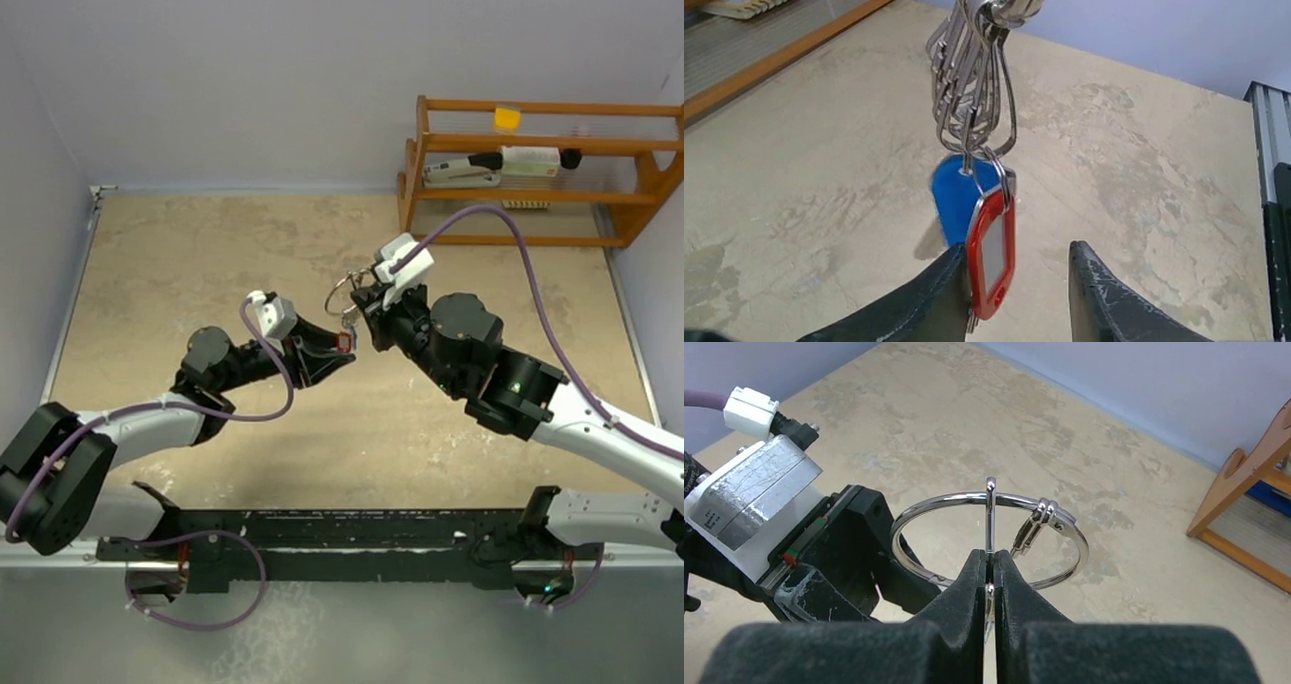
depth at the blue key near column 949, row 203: 145 millimeters
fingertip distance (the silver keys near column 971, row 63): 60 millimeters
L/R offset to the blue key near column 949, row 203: left: 22 millimeters
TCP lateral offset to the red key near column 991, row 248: left: 9 millimeters
